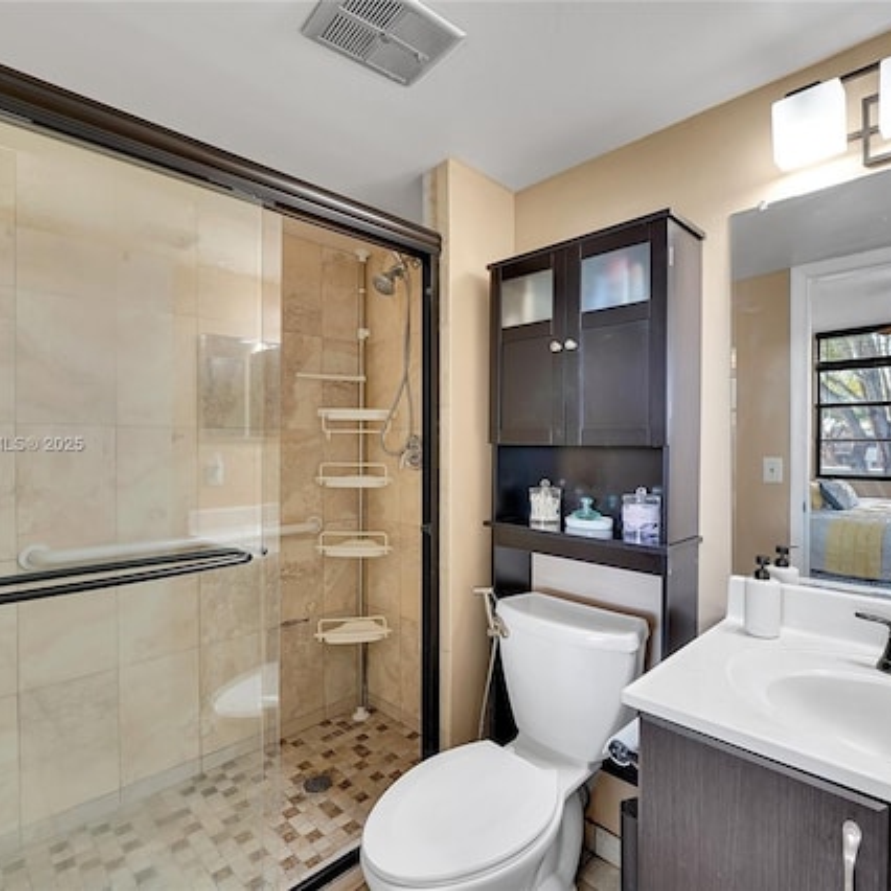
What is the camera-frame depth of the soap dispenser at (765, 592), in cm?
126.5
